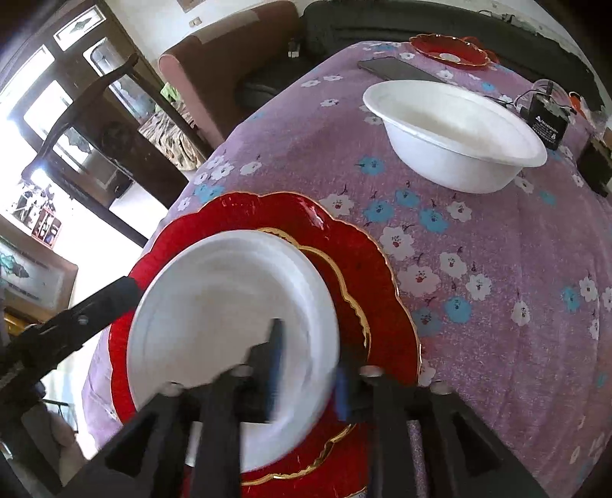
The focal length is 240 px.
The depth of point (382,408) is 0.06 m.
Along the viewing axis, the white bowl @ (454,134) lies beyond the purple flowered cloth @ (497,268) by 0.04 m.
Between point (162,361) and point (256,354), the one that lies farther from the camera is point (162,361).
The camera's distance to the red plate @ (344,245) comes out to 0.12 m.
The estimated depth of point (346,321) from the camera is 0.11 m.
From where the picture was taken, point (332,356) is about 0.09 m away.
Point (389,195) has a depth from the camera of 0.17 m.
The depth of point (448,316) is 0.12 m.
